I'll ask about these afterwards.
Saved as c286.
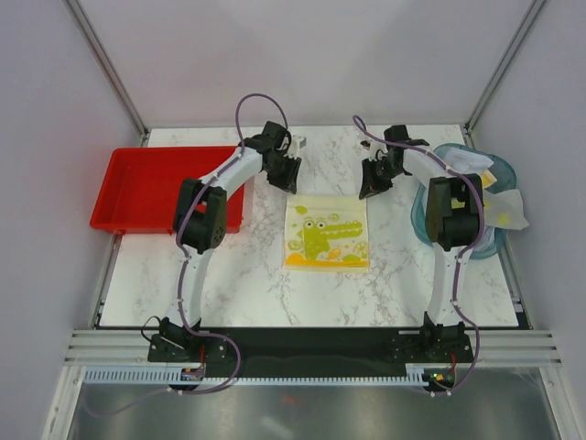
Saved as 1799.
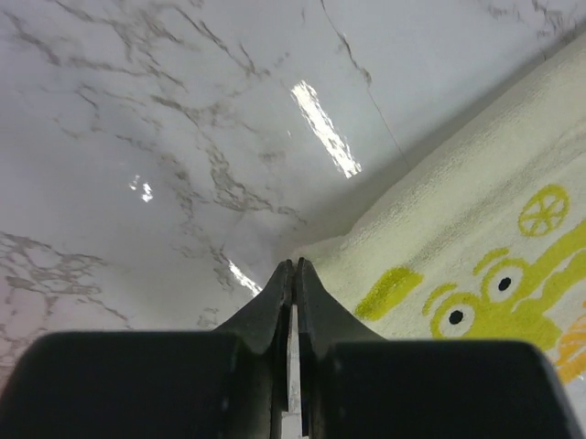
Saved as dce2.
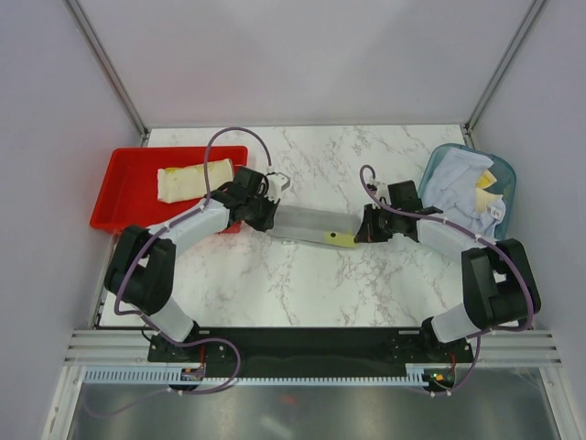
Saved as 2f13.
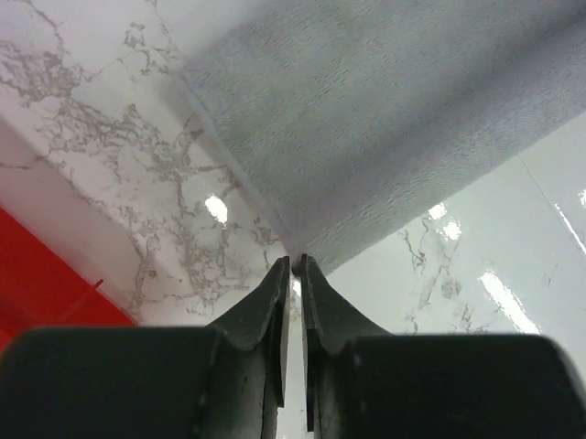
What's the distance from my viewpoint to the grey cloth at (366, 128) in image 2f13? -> roughly 189 mm
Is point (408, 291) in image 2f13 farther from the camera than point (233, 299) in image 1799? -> yes
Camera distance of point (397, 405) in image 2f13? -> roughly 32 mm
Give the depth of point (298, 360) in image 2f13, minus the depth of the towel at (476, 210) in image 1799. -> 40 mm
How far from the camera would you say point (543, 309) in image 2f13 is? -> roughly 235 mm
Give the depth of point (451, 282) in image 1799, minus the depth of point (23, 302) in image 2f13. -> 59 mm
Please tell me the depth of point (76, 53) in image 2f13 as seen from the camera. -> roughly 170 mm
